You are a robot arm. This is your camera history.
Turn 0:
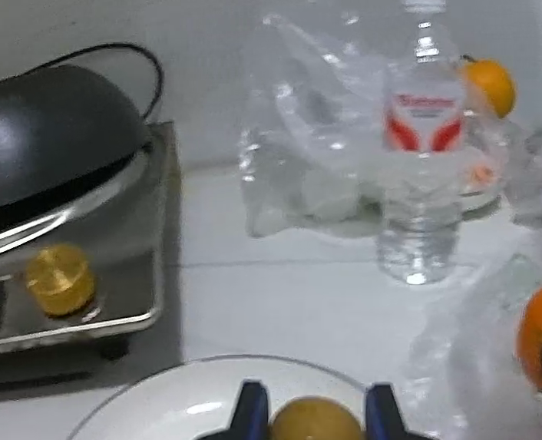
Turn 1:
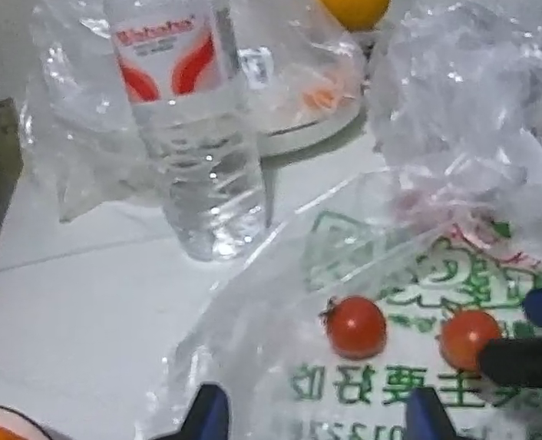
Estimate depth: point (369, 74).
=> 37.4cm.
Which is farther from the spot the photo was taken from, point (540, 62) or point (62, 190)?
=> Farther: point (62, 190)
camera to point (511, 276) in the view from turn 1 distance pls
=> About 23.1cm from the camera.
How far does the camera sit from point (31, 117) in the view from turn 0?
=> Point (31, 117) in the view from turn 0 sits about 36.9cm away.
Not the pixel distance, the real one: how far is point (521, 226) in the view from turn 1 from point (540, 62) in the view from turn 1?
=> approx 9.4cm
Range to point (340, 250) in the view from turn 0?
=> The depth is 42.3cm.
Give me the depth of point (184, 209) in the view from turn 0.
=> Somewhere near 54.0cm.
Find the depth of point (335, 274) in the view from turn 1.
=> The camera is 23.5cm from point (335, 274) in the view from turn 1.
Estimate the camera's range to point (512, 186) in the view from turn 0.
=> I'd say 45.4cm.
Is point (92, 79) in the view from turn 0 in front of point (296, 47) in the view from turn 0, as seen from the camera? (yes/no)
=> no
